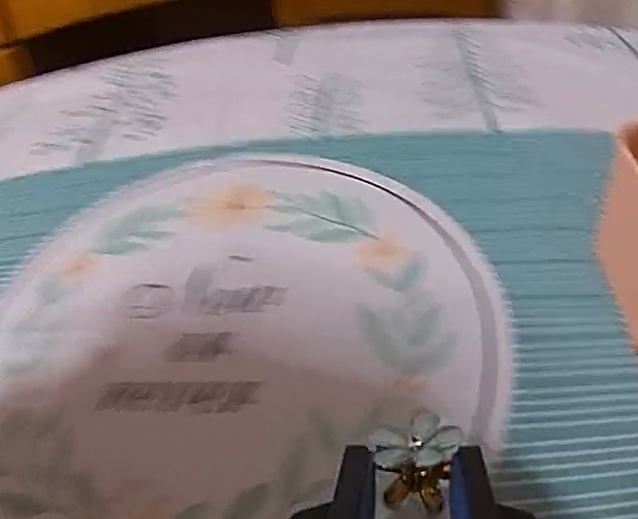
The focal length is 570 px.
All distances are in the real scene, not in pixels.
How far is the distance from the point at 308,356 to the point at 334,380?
1.2cm

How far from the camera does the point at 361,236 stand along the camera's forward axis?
204mm

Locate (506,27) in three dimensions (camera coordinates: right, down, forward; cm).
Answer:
(11.9, -15.8, 33.9)

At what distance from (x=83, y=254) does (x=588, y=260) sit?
0.647 feet

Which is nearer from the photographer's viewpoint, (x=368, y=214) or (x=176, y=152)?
(x=368, y=214)

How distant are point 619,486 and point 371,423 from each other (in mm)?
70

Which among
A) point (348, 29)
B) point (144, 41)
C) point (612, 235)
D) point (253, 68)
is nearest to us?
point (612, 235)

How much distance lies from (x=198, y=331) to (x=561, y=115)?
196 mm

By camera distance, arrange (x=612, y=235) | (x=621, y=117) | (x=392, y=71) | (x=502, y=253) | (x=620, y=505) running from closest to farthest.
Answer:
(x=620, y=505) < (x=612, y=235) < (x=502, y=253) < (x=621, y=117) < (x=392, y=71)

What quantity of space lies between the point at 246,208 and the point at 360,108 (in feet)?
0.283

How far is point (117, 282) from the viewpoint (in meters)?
0.206

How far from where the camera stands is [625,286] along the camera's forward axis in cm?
15.8

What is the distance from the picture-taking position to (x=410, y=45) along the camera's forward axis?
326mm

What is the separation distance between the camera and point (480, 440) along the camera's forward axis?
0.459 ft

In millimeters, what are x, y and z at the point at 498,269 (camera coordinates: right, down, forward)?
(60, 3, 184)

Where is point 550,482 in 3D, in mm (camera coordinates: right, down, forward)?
(59, 57, 128)

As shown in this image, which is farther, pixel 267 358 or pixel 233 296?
pixel 233 296

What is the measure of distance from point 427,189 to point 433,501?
5.18 inches

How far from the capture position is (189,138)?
27.4 cm

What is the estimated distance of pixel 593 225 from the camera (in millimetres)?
194

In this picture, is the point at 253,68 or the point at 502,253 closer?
the point at 502,253

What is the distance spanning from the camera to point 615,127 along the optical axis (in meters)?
0.242

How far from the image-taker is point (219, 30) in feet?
2.861
